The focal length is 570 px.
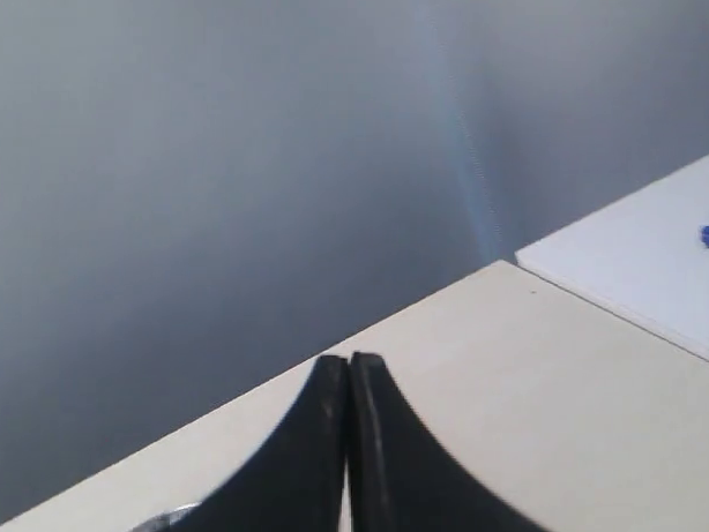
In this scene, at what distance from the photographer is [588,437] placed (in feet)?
1.62

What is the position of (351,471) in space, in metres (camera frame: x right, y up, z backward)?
(0.000, -0.035, -0.099)

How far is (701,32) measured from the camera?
1048 millimetres

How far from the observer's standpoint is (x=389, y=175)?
100.6 centimetres

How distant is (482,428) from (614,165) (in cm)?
75.7

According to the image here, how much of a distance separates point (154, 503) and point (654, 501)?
0.50m

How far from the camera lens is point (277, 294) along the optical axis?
1.02 m

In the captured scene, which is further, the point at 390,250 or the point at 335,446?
the point at 390,250

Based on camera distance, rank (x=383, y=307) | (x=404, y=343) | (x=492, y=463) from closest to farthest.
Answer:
(x=492, y=463)
(x=404, y=343)
(x=383, y=307)

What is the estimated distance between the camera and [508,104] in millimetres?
1013

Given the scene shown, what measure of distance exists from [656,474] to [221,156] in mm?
732

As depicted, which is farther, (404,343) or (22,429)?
(22,429)

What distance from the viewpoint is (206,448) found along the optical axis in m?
0.70

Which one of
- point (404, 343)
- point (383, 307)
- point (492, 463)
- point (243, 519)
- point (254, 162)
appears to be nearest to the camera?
point (243, 519)

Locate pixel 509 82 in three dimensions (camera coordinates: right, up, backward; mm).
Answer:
(274, 325, -998)

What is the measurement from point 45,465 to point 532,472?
2.813ft

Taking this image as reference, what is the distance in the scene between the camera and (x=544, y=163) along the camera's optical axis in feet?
3.51

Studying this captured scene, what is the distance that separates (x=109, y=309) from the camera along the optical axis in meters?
0.94

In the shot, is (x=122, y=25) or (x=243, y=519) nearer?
(x=243, y=519)

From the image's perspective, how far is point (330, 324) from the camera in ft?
3.51

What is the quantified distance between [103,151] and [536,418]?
28.21 inches

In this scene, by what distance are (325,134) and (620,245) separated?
486 mm

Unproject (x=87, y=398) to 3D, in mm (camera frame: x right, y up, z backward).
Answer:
(-452, -224, -979)
